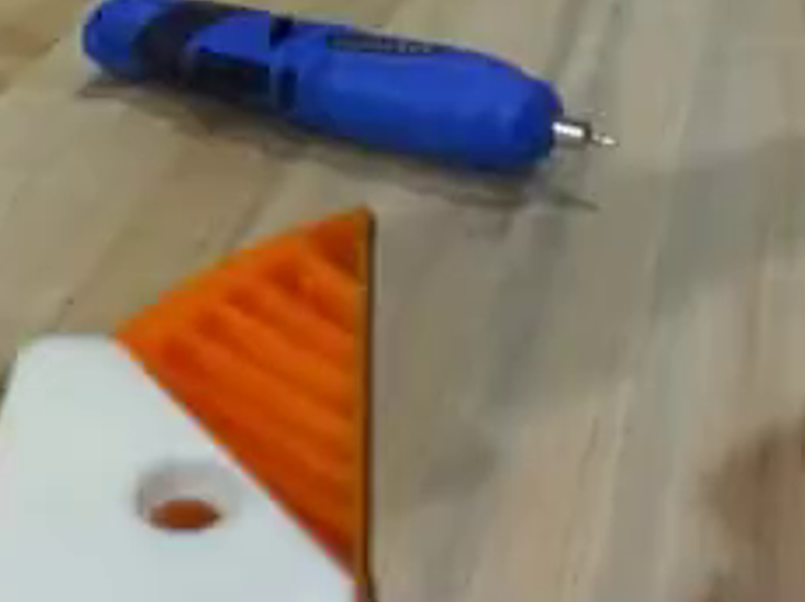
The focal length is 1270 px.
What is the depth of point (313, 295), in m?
0.17
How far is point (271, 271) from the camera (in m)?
0.17
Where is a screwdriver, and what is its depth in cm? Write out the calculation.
Pixel: (404, 96)
Edges: (86, 24), (615, 142)
Size in the image = √((615 − 86)² + (142 − 24)²) = 542 px
Real size ≈ 22.8 cm
Distance = focal length × real size ÷ size in the image = 1270 × 22.8 ÷ 542 = 53.4 cm
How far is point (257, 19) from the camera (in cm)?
52.8
